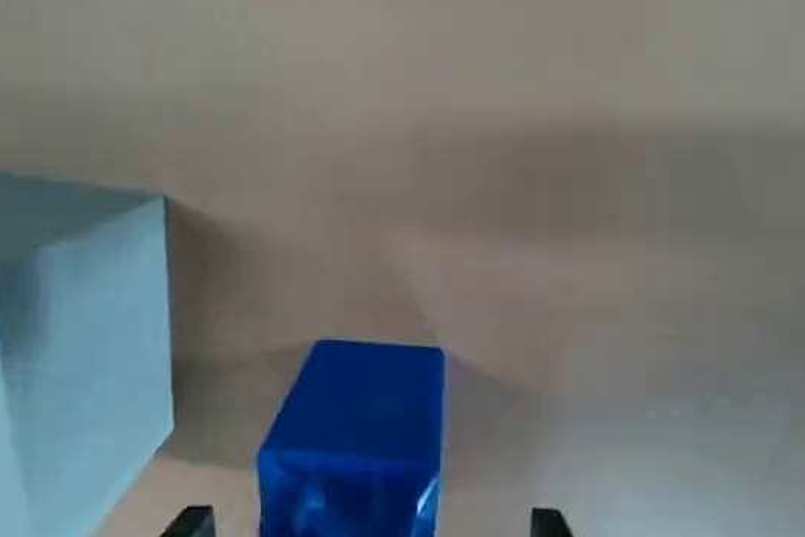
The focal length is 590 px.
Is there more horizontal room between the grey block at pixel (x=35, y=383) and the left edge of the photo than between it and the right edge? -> No
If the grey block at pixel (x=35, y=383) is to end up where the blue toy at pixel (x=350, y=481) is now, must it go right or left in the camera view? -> Right
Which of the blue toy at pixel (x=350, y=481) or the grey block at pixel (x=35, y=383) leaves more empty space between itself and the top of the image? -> The blue toy
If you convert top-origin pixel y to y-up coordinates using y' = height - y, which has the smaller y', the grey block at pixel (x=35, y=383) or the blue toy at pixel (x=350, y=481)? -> The blue toy
